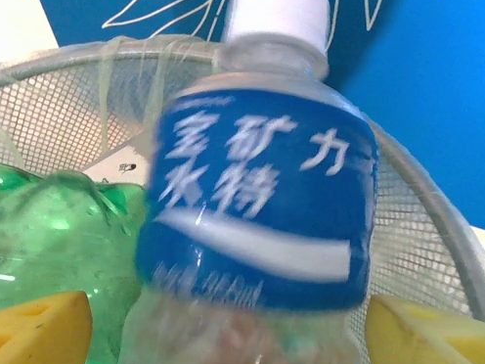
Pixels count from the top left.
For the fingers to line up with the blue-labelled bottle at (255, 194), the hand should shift 6 mm to the right.
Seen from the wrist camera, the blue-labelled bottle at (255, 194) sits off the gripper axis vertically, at 30 mm up.
